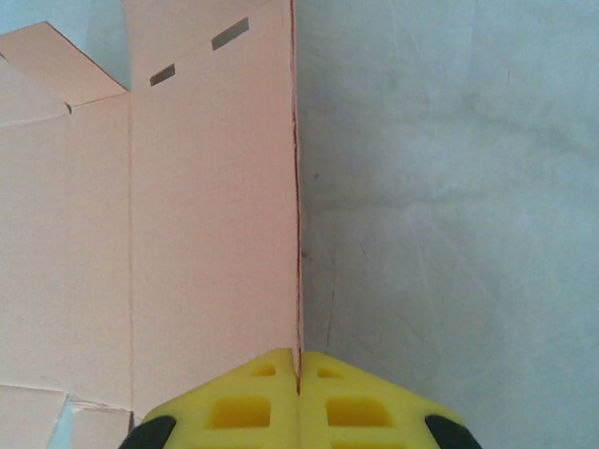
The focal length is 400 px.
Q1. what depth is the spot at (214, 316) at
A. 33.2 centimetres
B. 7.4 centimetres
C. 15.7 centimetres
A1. C.

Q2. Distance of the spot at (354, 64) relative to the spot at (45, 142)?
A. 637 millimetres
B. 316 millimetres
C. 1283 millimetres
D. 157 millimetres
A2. D.

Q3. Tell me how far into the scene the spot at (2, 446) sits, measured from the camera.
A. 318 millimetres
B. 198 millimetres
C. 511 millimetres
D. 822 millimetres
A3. B.

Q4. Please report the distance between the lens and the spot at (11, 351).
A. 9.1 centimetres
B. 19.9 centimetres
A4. B.

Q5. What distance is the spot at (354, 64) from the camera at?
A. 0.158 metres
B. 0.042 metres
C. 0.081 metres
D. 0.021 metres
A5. A.

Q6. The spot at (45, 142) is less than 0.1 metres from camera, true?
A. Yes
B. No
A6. B.

